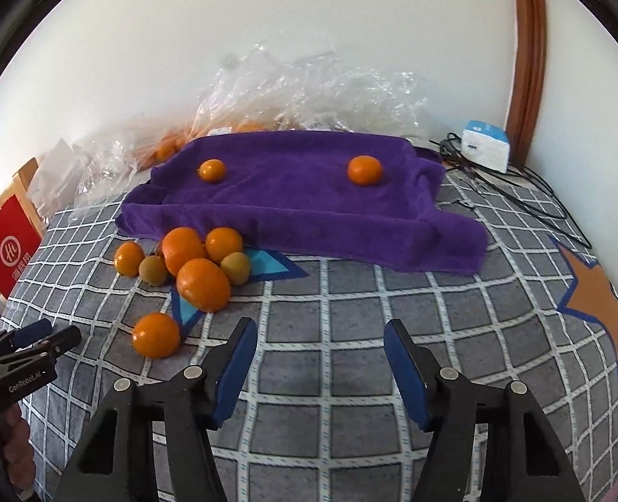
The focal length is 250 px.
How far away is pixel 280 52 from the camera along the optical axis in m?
0.374

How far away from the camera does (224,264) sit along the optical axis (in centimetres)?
18.5

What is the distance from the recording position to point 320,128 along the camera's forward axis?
1.198 ft

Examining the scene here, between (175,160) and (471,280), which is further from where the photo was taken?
(175,160)

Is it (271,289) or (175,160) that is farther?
(175,160)

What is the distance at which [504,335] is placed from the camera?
13.6cm

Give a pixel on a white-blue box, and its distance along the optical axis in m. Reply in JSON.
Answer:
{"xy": [485, 144], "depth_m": 0.320}

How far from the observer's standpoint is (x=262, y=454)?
101 mm

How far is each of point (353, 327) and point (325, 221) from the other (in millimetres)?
81

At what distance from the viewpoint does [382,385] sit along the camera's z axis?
0.425ft

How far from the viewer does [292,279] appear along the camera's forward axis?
0.640 ft

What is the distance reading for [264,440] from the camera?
4.22 inches

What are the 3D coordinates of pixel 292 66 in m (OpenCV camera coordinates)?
(-0.034, -0.340, 0.377)

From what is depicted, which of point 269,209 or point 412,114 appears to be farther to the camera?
point 412,114

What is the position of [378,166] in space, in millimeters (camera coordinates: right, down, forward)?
(78, -96, 267)

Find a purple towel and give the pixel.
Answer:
(298, 208)

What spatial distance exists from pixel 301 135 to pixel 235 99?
184 millimetres

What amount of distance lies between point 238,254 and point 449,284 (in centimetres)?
16.7

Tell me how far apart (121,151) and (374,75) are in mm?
462
